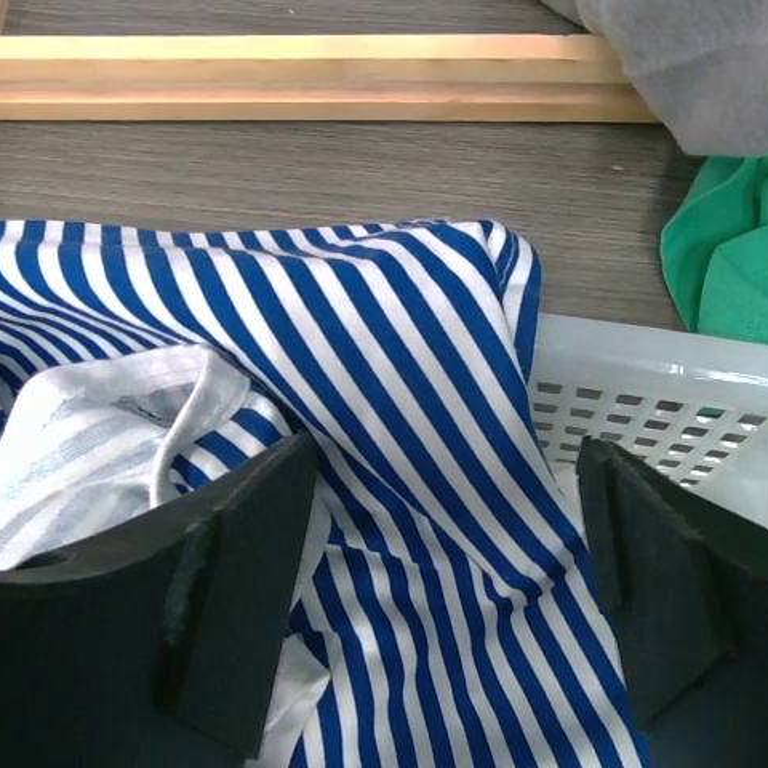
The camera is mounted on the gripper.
<question>Which direction in the image, down or up, should the striped cloth at (x=448, y=615) be moved toward the grey cloth at (x=743, y=76)?</question>
<answer>Up</answer>
<question>Which way should the gripper move sideways to get away from the grey cloth at (x=743, y=76), left or right?</question>
<answer>Left</answer>
<question>Left or right: which way does the striped cloth at (x=448, y=615) travel to reach the grey cloth at (x=743, y=76) in this shot?</question>
<answer>Right</answer>
<question>After a forward step of 6.3 cm, would the gripper's fingertips sit short of the grey cloth at (x=743, y=76)?</question>
<answer>Nope</answer>
